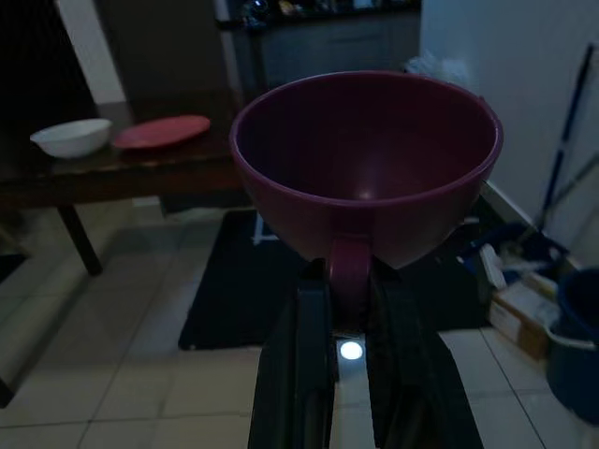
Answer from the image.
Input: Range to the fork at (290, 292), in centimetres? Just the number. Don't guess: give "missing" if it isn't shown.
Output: missing
